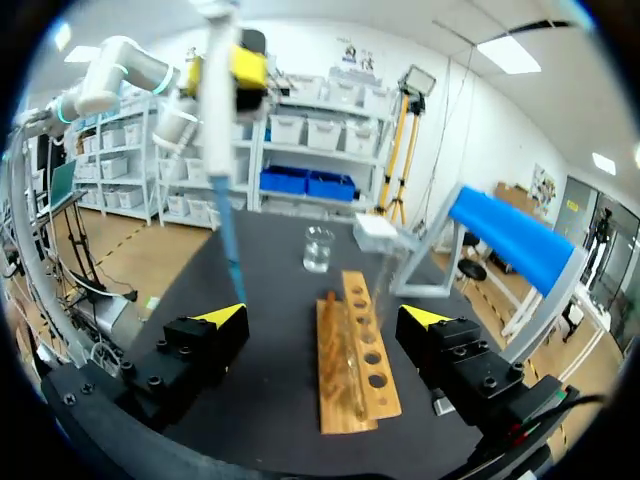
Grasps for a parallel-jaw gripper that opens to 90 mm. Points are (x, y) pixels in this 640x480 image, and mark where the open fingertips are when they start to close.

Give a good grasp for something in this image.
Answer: [[300, 242], [336, 248]]

